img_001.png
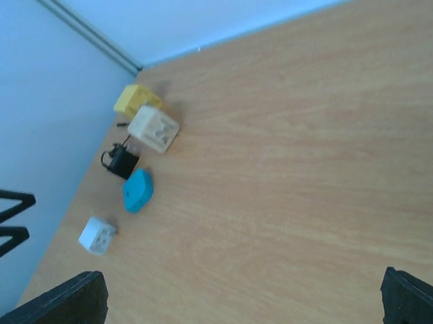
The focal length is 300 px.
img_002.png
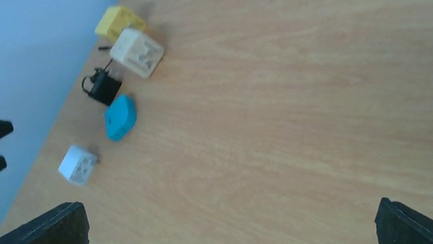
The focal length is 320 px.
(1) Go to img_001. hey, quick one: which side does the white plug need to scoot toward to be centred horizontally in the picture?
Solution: right
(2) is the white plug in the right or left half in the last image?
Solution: left
